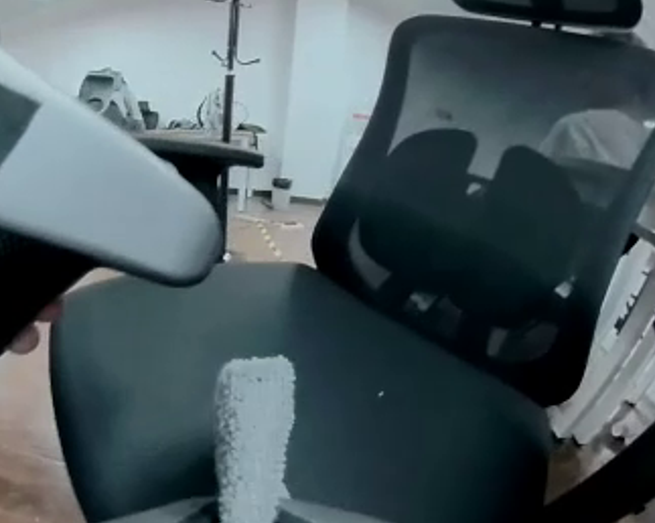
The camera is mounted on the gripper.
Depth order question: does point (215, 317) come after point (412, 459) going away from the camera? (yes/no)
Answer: Yes
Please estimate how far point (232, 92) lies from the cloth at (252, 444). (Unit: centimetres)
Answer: Looks like 168.5cm.
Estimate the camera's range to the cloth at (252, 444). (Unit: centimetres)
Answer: Estimated at 7.4cm.
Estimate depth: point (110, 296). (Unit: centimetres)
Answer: The depth is 28.6cm.
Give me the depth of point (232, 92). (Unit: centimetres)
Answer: 143.9cm.
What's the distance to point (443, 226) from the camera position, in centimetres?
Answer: Its depth is about 47.2cm.
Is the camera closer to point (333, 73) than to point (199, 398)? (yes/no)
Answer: No
